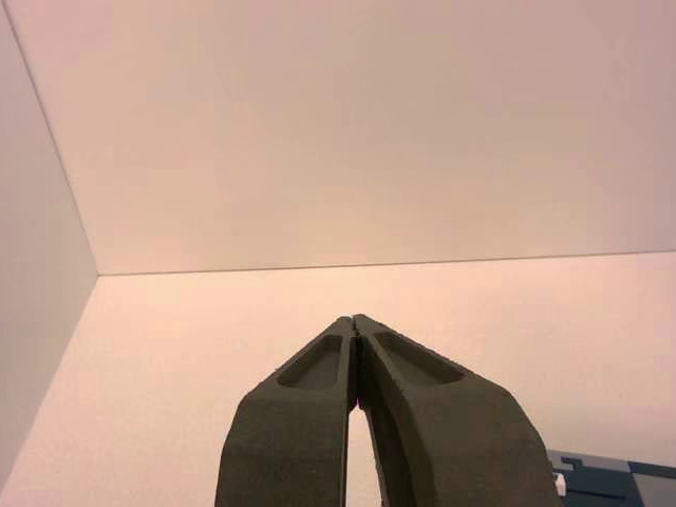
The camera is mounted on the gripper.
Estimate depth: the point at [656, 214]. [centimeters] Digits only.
68.1
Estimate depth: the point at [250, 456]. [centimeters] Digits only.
7.0
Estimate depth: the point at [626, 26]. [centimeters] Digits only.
51.7
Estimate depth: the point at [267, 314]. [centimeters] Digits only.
60.2
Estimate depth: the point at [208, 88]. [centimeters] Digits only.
52.0
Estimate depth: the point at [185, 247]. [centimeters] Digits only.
64.7
